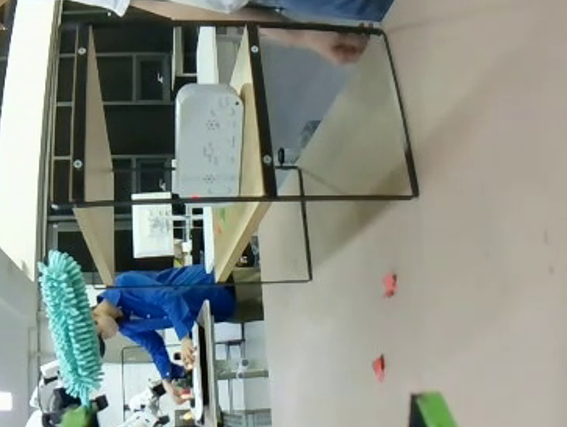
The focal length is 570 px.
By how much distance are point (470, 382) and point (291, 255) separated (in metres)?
0.624

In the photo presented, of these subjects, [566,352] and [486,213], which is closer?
[566,352]

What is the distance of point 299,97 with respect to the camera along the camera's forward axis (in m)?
2.308

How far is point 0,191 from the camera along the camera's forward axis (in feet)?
16.430

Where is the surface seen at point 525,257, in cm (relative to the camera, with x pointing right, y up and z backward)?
(18.1, -3.0, -39.3)

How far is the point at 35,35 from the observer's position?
5.525 m

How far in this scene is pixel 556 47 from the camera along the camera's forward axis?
347 millimetres

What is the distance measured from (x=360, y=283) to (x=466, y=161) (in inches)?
11.41

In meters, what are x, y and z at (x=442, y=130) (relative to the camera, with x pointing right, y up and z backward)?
(0.150, 0.078, -0.511)

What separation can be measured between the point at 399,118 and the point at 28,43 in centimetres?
593.0

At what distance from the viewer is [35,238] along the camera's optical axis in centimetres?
496.9

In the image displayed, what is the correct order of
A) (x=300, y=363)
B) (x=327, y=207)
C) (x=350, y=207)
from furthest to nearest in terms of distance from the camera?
(x=300, y=363) > (x=327, y=207) > (x=350, y=207)

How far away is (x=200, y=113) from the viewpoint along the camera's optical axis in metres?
0.610

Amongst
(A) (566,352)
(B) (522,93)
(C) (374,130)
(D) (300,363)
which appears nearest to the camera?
(A) (566,352)

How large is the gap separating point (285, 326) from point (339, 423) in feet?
1.118

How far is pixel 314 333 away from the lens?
90.9 cm

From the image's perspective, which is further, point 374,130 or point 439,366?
point 374,130

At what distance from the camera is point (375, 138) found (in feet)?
2.183

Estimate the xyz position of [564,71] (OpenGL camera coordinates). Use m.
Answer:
(0.191, 0.098, -0.342)

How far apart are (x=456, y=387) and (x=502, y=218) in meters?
0.165

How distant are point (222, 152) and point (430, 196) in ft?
0.746

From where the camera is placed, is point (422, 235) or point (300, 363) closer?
point (422, 235)

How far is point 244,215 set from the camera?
0.620 m
